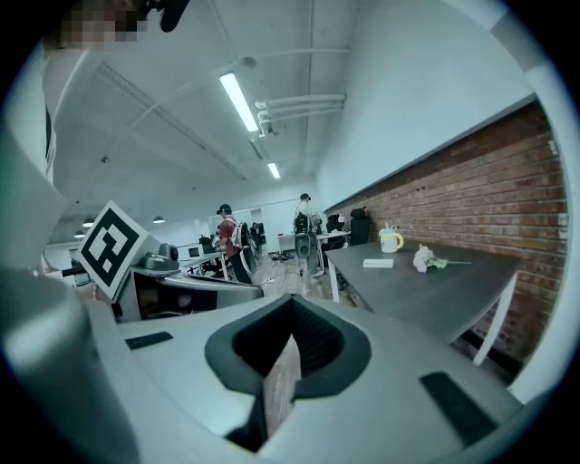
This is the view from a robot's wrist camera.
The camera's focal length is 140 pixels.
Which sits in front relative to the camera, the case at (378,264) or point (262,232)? The case at (378,264).
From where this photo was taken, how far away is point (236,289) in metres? 0.11 m.
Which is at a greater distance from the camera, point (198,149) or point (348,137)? Point (198,149).
